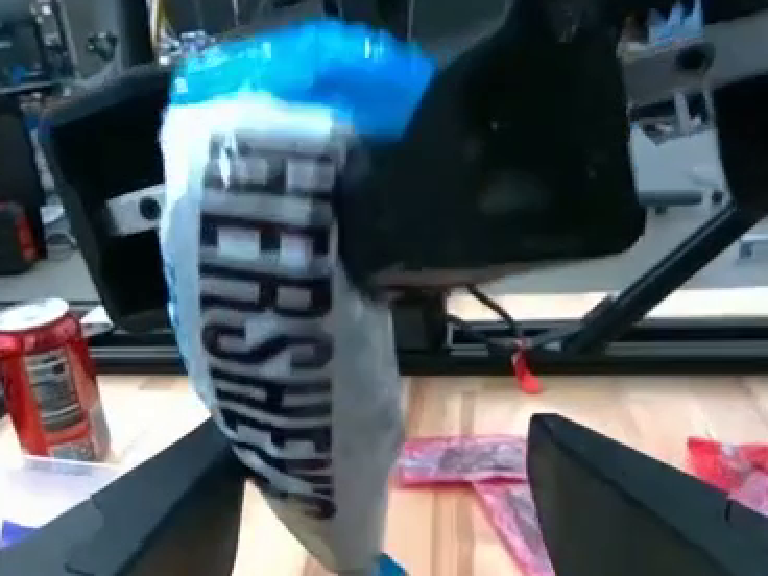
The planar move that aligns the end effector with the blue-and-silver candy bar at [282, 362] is 15 millimeters left and 25 millimeters up.
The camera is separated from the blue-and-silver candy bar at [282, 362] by 76 millimeters.
